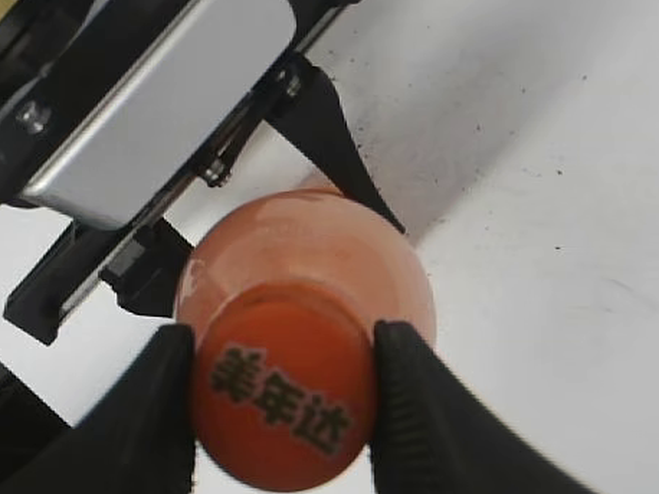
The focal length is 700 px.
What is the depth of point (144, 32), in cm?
14.5
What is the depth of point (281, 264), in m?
0.137
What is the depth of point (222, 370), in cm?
10.2
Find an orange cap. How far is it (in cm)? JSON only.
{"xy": [284, 372], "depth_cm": 10.2}
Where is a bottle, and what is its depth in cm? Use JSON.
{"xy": [284, 293], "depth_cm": 10.7}
